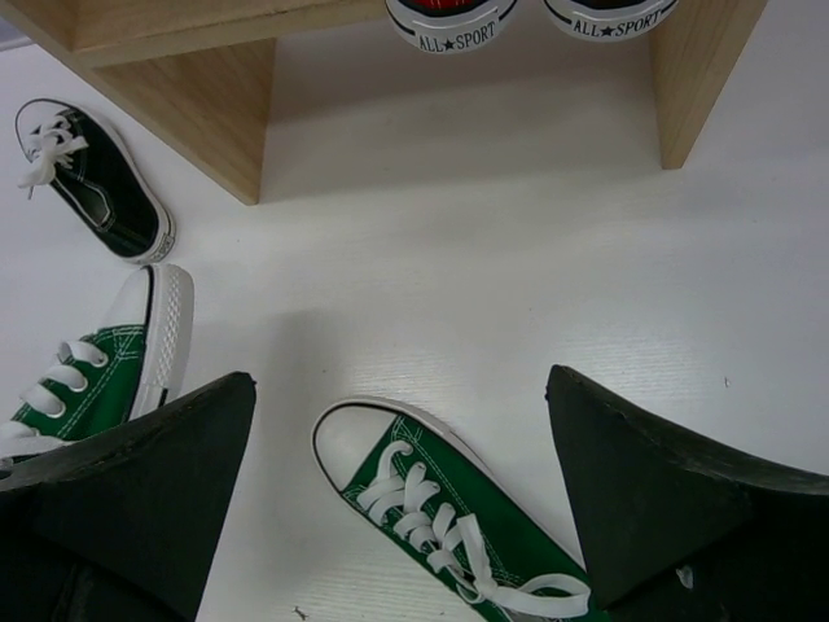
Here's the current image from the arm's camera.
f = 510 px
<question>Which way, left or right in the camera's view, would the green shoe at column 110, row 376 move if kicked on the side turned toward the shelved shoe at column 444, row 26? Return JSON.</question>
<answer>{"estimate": "left"}</answer>
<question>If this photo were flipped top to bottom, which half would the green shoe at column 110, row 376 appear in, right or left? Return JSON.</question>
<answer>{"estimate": "left"}</answer>
